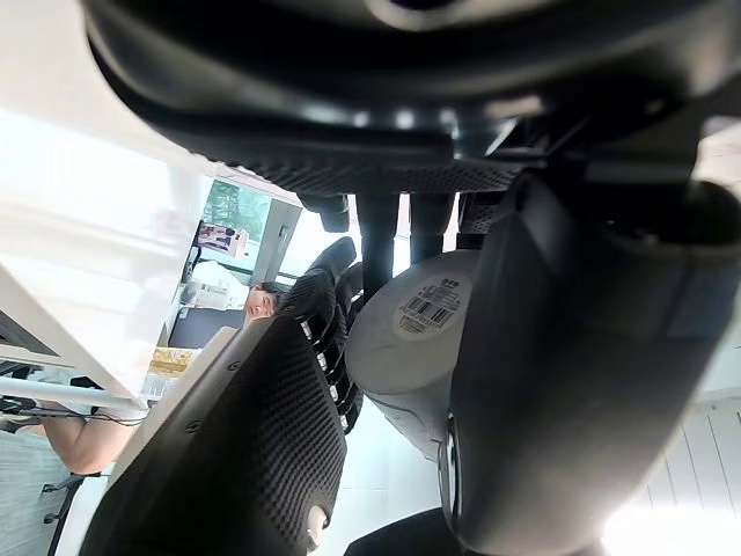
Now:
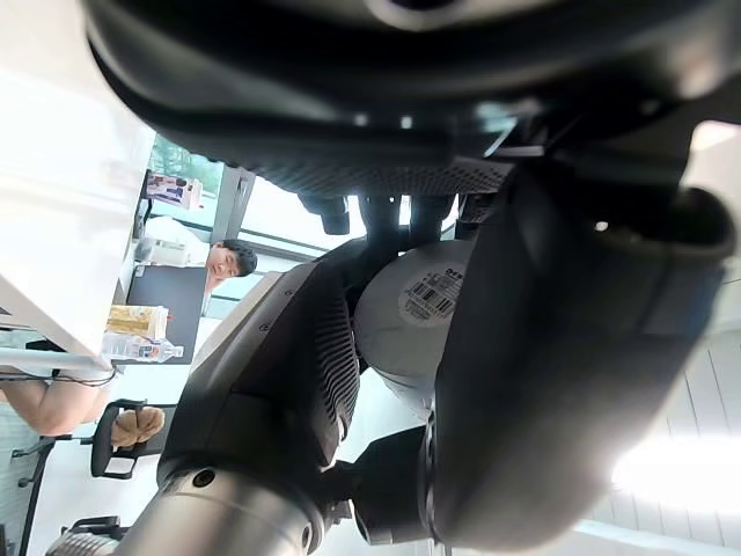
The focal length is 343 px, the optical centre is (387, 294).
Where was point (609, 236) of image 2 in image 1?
on the gripper
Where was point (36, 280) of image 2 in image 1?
[92, 326]
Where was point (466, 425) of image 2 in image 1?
on the gripper
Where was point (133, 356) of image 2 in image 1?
hidden
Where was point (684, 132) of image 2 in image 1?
on the gripper
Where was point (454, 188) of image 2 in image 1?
on the gripper
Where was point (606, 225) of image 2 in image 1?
on the gripper
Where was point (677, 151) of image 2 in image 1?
on the gripper
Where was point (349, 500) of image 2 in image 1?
out of view
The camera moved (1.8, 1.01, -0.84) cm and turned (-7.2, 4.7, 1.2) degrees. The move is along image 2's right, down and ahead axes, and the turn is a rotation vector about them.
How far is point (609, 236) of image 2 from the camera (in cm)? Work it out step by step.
Same point in image 1: it moves with the camera, so can't triangulate
Depth: about 4.3 cm
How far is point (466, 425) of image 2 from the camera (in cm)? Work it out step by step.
Same point in image 1: it moves with the camera, so can't triangulate
Depth: about 6.3 cm
